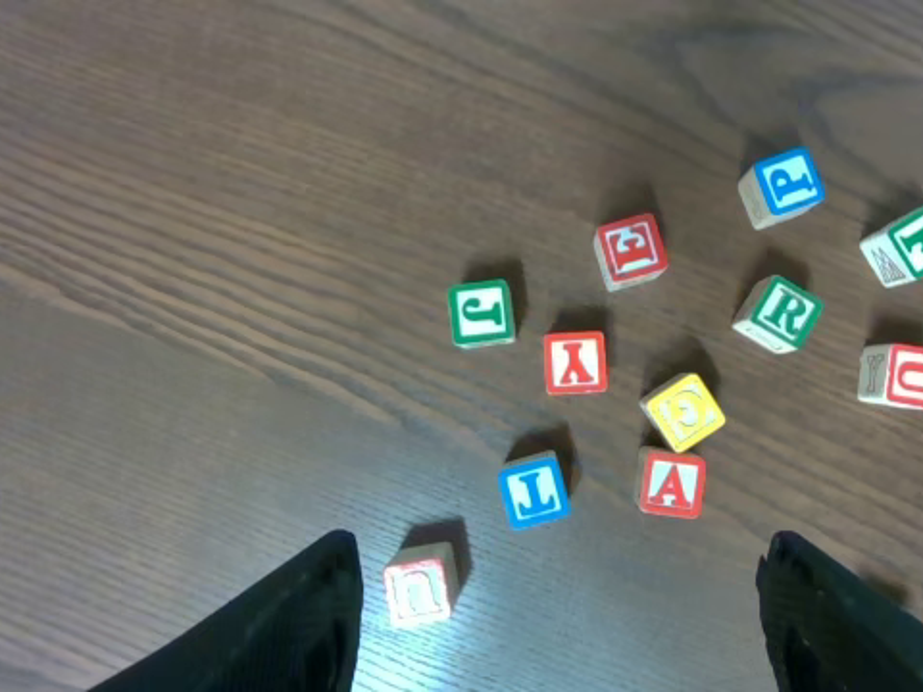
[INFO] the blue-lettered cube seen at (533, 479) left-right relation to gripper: left
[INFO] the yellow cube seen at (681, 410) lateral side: right
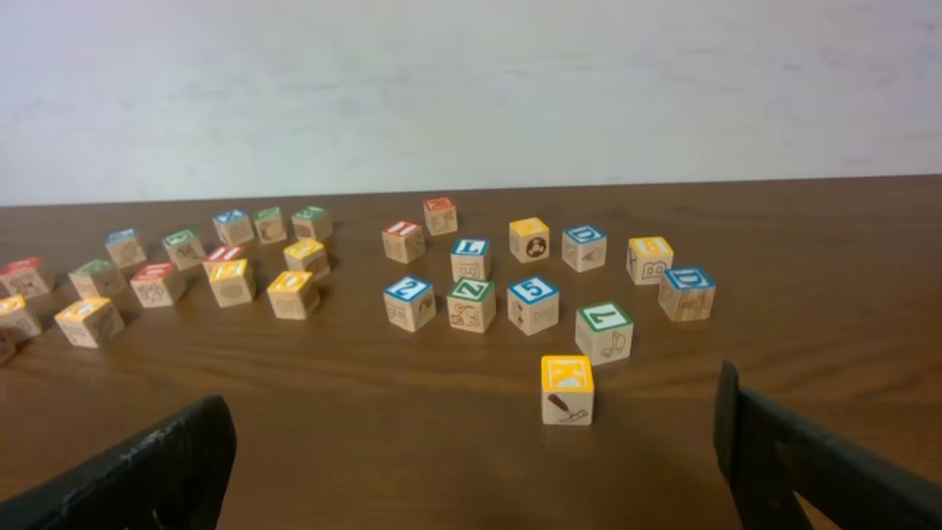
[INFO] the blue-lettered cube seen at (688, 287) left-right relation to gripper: right
